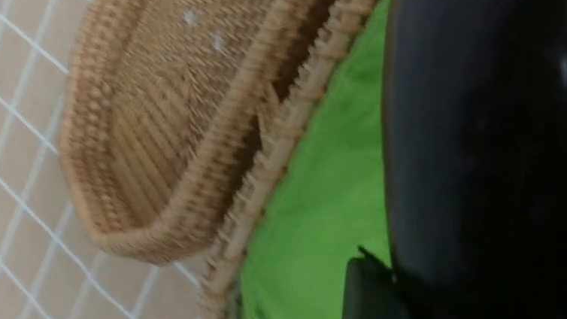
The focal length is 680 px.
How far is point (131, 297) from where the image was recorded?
406 mm

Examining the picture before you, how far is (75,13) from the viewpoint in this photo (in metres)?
0.445

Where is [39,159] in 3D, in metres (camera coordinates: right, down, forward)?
(-0.167, 0.000, 0.457)

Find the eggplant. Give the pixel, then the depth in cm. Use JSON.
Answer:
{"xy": [532, 122], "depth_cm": 8.7}

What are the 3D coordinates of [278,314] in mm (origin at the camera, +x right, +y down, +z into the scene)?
(-2, 49, 216)

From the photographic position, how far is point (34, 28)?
18.39 inches

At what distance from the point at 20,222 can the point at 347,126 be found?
332mm

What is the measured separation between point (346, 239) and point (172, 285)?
0.187 m

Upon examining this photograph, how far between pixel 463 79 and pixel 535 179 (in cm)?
1.6

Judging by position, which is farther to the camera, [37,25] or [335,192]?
[37,25]

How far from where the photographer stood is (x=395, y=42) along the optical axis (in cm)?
10.4

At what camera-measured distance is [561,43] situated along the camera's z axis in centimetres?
8.4

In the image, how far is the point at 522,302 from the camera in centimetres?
9.3

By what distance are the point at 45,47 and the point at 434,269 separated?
416 millimetres

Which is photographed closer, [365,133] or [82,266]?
[365,133]

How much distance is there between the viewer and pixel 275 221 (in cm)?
21.2

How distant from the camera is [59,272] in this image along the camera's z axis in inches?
17.40

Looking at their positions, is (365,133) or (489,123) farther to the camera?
(365,133)
